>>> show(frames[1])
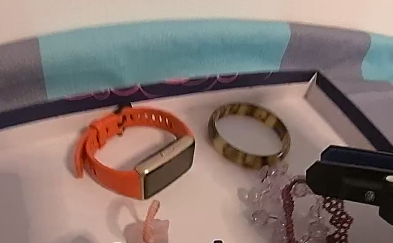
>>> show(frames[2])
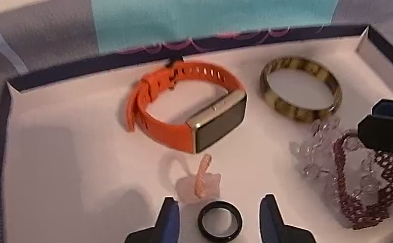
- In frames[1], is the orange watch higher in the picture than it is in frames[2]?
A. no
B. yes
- A.
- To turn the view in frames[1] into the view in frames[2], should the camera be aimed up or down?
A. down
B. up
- A.
